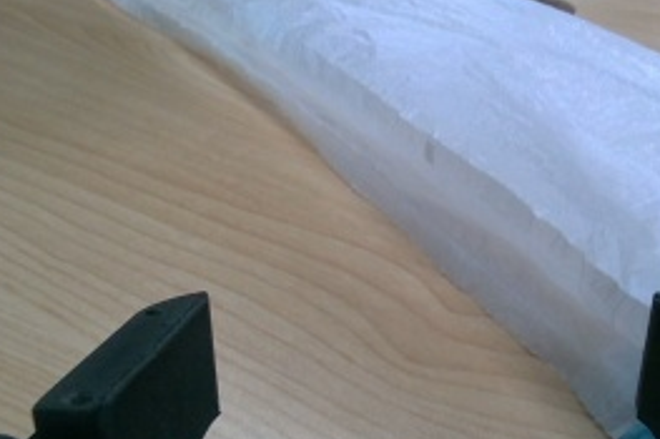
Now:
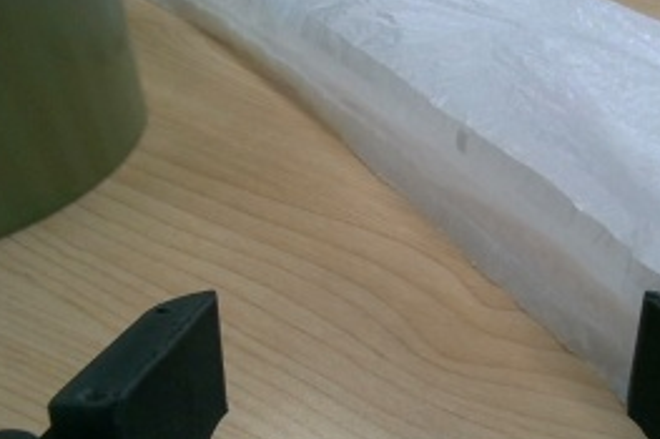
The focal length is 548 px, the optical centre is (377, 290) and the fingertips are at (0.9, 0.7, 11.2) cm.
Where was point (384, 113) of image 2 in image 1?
[358, 127]
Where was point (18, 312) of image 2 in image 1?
out of view
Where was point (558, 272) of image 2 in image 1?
[520, 277]
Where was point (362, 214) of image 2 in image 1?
[336, 225]
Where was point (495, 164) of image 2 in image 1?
[460, 173]
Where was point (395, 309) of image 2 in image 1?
[364, 316]
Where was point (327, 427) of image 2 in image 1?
[295, 428]
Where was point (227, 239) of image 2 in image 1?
[203, 249]
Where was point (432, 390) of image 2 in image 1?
[398, 392]
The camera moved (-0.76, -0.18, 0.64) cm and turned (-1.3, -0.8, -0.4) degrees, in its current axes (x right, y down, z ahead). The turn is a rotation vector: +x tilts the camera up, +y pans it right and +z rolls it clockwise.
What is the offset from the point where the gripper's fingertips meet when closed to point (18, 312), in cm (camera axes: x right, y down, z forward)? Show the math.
Same point in image 1: out of view, so can't triangulate
Depth by eye ≈ 17.4 cm
Right of the camera = (x − centre x) × depth / focal length = (18 − 377) × 17.4 / 548 = -11.4 cm
Down from the camera = (y − centre y) × depth / focal length = (312 − 290) × 17.4 / 548 = 0.7 cm
Offset = (right, down, depth) − fingertips = (-11.4, 0.7, 17.4) − (0.9, 0.7, 11.2) = (-12.3, 0.0, 6.2) cm
Between the fingers? no
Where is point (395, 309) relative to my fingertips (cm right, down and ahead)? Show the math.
Same point in image 1: (364, 316)
Lens distortion: small
Without the rotation = (364, 316) rotated by (1.3, 0.8, 0.4) degrees = (372, 303)
Disparity in x = 372 − 395 = -23 px
Pixels from centre = 372 − 377 = -5 px
Depth = (focal length × move right − pixels from centre × move ahead) / disparity = (548 × (-0.76) − (-5) × 0.64) / (-23) = (-416.48 − (-3.2)) / (-23) = -413.28 / (-23) = 18.0 cm
Right of the camera = (x − centre x) × depth / focal length = (395 − 377) × 18.0 / 548 = 0.6 cm
Down from the camera = (y − centre y) × depth / focal length = (309 − 290) × 18.0 / 548 = 0.6 cm
Offset = (right, down, depth) − fingertips = (0.6, 0.6, 18.0) − (0.9, 0.7, 11.2) = (-0.3, -0.1, 6.8) cm
Between the fingers? no
